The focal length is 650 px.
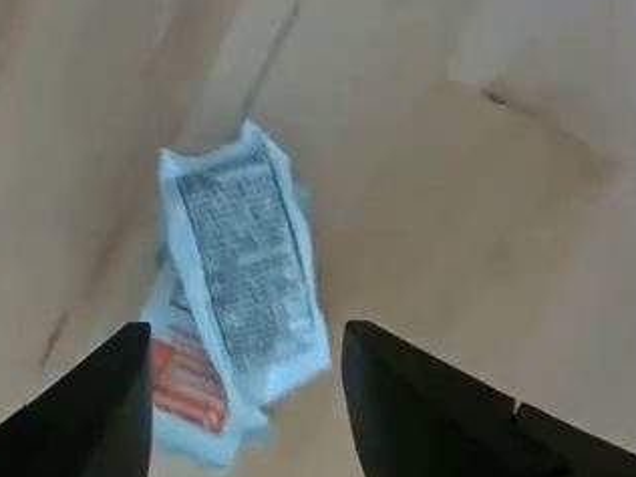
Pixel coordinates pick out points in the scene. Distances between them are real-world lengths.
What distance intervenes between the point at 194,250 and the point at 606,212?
0.086m

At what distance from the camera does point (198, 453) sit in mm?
141

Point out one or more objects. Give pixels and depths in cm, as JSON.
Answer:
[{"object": "packets", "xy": [234, 298], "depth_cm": 13.4}]

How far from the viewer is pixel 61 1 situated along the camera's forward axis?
136 millimetres

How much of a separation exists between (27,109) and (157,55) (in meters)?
0.032

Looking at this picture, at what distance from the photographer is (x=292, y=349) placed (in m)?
0.139

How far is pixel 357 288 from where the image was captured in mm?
147

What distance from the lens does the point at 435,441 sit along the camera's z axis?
7.8 cm

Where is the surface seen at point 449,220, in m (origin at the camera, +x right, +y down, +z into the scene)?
(0.027, -0.004, 0.146)

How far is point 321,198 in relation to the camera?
0.144m

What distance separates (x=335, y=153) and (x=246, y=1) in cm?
3.7

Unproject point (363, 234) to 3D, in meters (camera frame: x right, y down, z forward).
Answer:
(0.009, -0.001, 0.146)

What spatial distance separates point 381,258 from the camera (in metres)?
0.147

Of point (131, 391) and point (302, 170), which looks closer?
point (131, 391)

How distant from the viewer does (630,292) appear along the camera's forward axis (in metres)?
0.150

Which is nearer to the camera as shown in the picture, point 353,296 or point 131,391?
point 131,391

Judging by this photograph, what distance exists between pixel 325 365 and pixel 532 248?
0.165 feet
